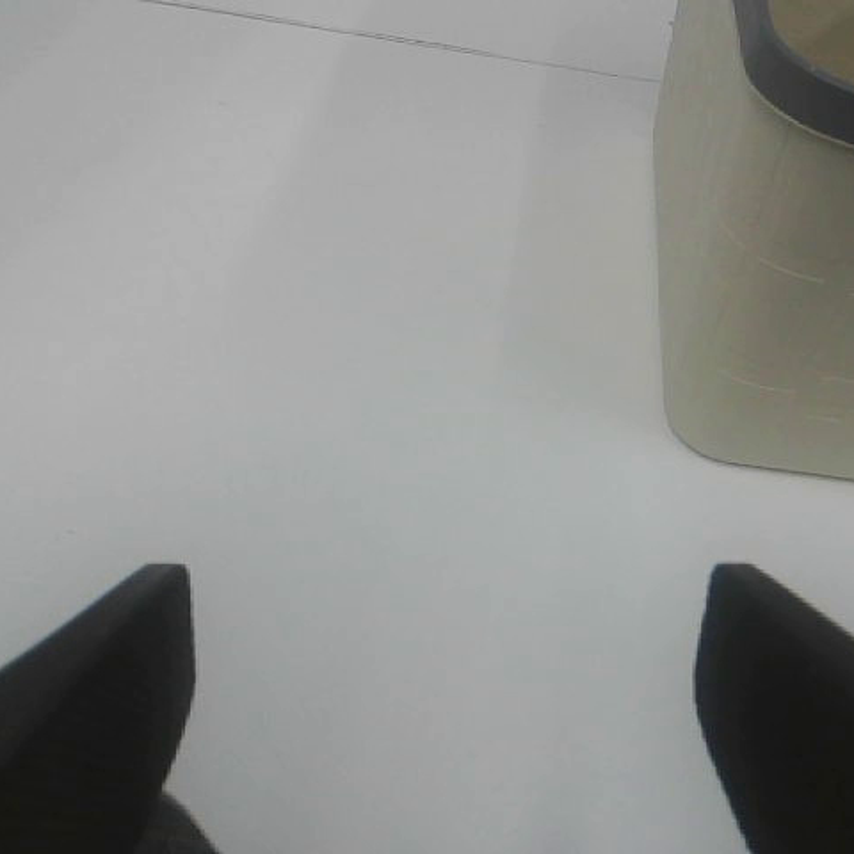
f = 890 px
What left/right and up/down correction puts the beige bin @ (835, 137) dead ahead of the jaws (millimeters)? Answer in JSON. Count right and up as positive. -> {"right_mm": 129, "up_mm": 47}
Tell me whether the jaws would still fall short of the beige bin once pushed 90 millimeters along their axis. Answer in JSON. -> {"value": true}
